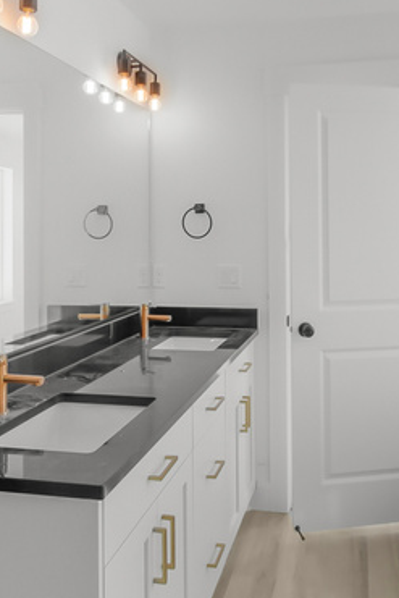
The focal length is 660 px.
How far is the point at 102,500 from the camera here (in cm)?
134

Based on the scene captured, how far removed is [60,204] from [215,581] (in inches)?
55.8

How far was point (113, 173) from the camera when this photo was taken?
9.30ft

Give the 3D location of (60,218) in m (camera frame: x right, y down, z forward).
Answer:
(-0.51, -0.30, 2.42)

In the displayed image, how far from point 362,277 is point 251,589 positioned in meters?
1.37

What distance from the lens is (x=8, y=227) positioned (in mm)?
2078

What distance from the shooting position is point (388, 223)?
2.96 m

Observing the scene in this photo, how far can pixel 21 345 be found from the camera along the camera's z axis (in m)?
2.16

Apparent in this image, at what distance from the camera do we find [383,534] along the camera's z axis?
3.08 meters

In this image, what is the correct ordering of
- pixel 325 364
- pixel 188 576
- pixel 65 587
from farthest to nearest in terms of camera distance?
pixel 325 364 → pixel 188 576 → pixel 65 587

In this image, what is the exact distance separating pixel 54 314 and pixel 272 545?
142cm

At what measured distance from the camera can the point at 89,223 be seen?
2.64 metres

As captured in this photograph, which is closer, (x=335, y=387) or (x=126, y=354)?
(x=126, y=354)

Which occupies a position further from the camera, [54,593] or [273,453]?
[273,453]

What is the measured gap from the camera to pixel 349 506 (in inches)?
123

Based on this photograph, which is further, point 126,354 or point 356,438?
point 356,438

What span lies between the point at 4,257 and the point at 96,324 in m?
0.72

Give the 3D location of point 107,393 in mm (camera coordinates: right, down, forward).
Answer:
(-267, 270, 2001)

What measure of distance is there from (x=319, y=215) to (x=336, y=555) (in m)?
1.46

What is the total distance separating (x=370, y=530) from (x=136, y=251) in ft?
5.51

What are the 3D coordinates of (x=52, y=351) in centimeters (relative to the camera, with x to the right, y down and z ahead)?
(-50, 17, 230)

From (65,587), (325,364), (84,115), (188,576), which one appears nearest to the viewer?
(65,587)

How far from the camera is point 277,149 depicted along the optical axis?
304 cm
